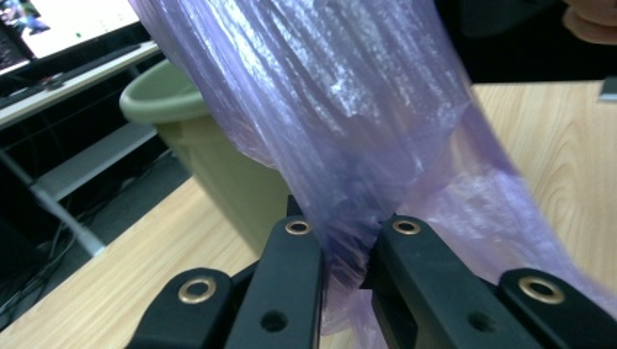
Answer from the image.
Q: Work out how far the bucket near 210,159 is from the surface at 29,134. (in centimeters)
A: 190.2 cm
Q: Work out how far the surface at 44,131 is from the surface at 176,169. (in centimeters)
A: 68.9 cm
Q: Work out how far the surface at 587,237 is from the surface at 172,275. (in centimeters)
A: 39.5 cm
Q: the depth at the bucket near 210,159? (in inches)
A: 8.3 in
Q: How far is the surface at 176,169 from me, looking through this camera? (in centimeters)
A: 203.7 cm
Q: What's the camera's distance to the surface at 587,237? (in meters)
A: 0.249 m
